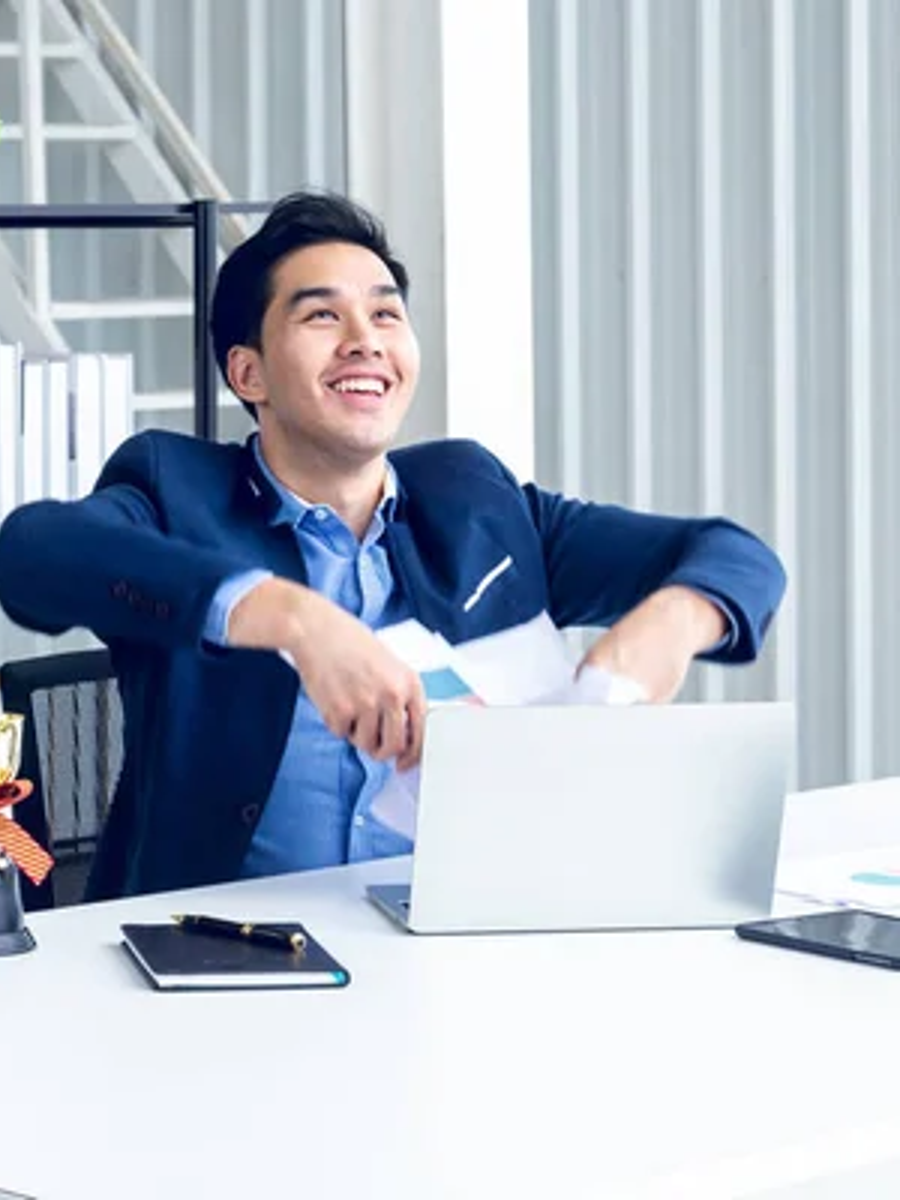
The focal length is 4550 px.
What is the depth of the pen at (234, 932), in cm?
346.5
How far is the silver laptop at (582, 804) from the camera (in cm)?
357.6
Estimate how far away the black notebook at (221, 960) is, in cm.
333.9
